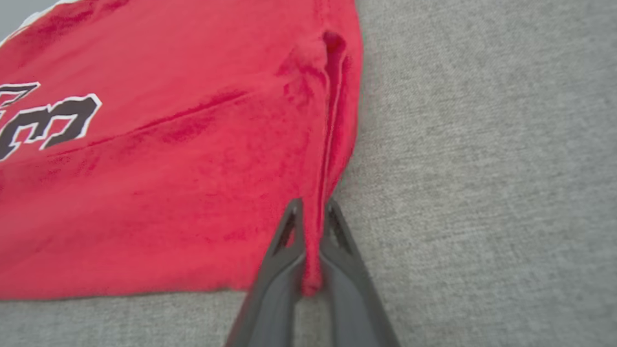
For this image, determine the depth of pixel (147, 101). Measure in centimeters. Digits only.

15.4

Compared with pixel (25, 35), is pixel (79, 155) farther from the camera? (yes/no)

No

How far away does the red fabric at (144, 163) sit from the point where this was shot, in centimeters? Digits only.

13.4

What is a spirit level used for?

A spirit level is used to check whether a surface is perfectly horizontal or vertical.

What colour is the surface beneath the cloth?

The surface beneath the cloth is grey.

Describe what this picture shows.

A gripper at the bottom of the view is at the edge of a folded red cloth with black and white markings, which lies on a grey surface.

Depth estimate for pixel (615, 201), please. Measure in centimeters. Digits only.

8.7

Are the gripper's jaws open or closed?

The gripper's jaws look closed, or nearly so, on the edge of the cloth.

